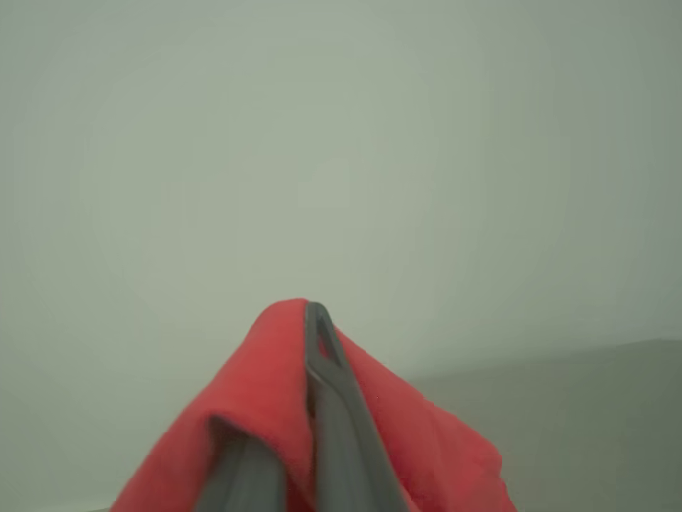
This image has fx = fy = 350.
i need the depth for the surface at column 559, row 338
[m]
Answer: 0.923 m
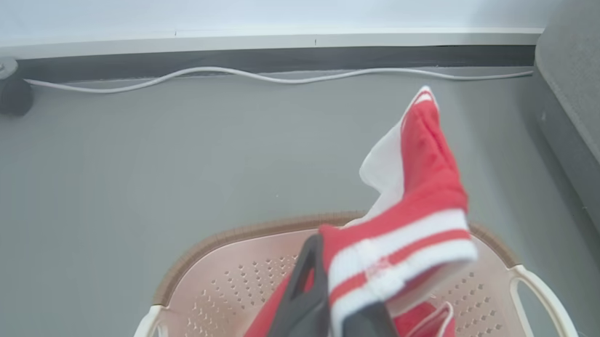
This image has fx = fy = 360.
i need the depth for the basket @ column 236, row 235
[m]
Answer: 0.311 m
